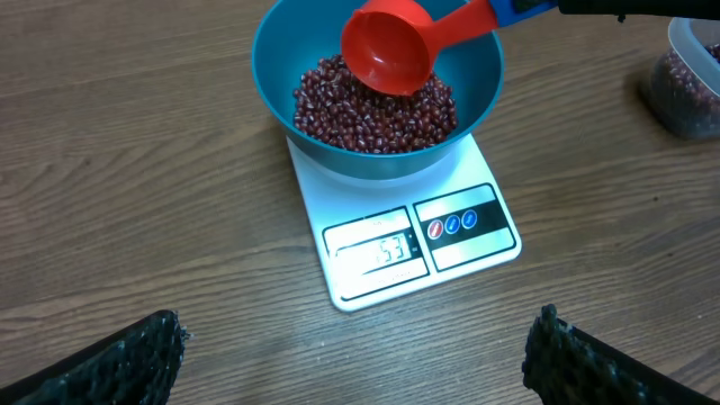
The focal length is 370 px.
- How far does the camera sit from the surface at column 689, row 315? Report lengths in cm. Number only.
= 27.7
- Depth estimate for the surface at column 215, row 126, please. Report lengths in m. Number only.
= 0.338
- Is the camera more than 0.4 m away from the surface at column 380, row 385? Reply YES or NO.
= NO.
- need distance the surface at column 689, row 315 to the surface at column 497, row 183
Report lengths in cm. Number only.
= 17.2
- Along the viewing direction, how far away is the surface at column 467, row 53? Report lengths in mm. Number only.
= 279
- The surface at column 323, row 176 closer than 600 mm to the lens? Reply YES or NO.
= YES.
